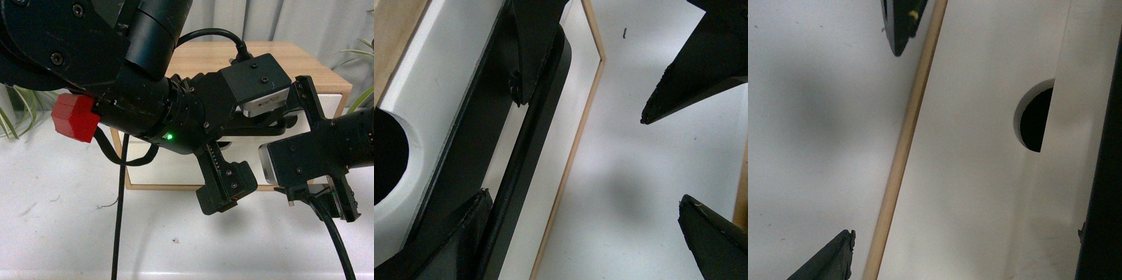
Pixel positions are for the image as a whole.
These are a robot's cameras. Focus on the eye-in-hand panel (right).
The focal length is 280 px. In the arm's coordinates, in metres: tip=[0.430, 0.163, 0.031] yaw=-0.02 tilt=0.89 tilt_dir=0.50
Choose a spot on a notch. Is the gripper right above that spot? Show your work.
Notch: at (1035, 119)
Going straight down, the gripper lands at: (814, 187)
Offset right in the image ≈ 0.072 m
Offset up in the image ≈ 0.044 m
Image right, in the arm's axes = (cos(yaw), sin(yaw)) = (cos(-0.02), sin(-0.02)) = (1.000, -0.020)
Image up, in the arm's axes = (-sin(yaw), cos(yaw)) = (0.020, 1.000)
Move = offset right × image right + offset up × image up = 0.072 × (1.000, -0.020) + 0.044 × (0.020, 1.000) = (0.073, 0.043) m
New position = tip + move = (0.430, 0.163) + (0.073, 0.043) = (0.503, 0.206) m
Distance to move = √(0.073² + 0.043²) = 0.085 m
Lined up (within 0.02 m)? 0.085 ≥ 0.02, so no
